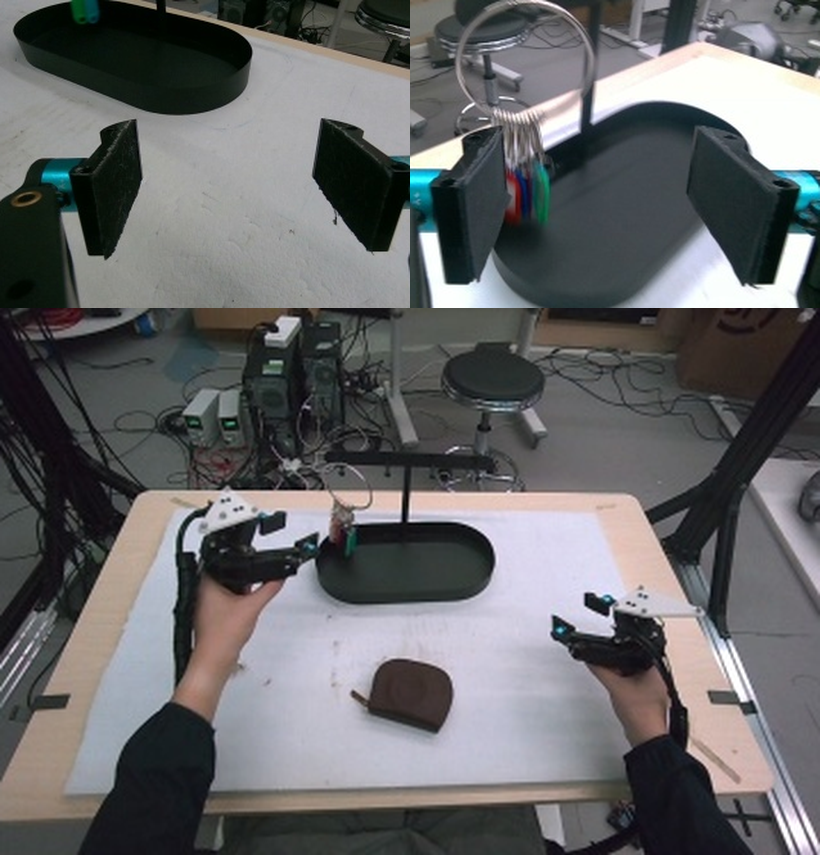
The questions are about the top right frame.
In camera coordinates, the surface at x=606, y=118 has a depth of 0.386 meters.
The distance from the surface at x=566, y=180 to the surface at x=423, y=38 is 2.296 meters.
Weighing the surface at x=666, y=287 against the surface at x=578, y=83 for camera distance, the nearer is the surface at x=666, y=287.
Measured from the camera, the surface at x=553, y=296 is 0.223 meters away.
